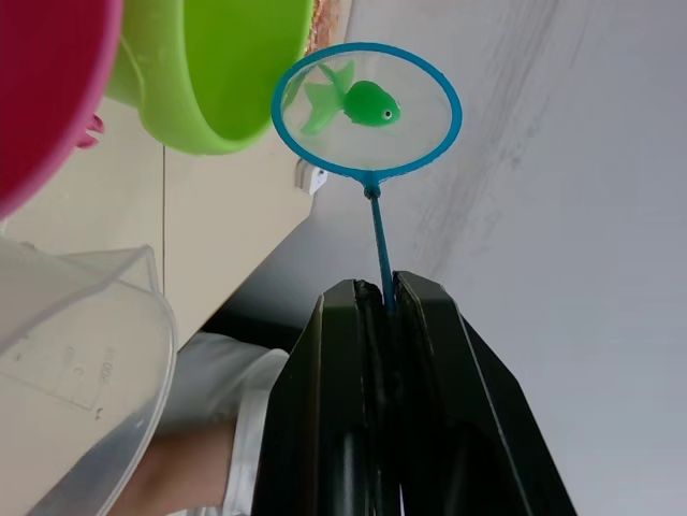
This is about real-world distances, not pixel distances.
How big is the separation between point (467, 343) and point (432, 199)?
601mm

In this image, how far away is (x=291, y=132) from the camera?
170 mm

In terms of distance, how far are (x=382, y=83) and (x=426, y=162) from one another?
0.044 m

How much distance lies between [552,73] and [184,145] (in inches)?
19.90

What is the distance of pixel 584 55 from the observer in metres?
0.500

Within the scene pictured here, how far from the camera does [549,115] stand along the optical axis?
1.781ft

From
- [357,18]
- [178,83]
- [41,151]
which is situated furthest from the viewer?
[357,18]

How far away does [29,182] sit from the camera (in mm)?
109

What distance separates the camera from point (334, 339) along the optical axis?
0.223ft

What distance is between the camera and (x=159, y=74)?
5.84 inches

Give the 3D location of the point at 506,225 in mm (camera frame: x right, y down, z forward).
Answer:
(245, -45, 632)

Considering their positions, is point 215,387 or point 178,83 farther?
point 215,387

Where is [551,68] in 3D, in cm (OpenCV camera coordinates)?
(25.9, -23.3, 51.8)

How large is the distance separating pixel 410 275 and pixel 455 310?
0.018 metres

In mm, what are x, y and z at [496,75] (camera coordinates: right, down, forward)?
(198, -232, 539)

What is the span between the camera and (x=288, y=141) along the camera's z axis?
0.167 m

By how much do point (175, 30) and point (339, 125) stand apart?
0.227ft

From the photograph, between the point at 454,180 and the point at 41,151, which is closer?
the point at 41,151

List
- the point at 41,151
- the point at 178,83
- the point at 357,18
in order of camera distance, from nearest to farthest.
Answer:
the point at 41,151 < the point at 178,83 < the point at 357,18

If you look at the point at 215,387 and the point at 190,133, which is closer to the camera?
the point at 190,133

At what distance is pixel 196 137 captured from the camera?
0.583 feet

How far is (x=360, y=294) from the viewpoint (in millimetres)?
85
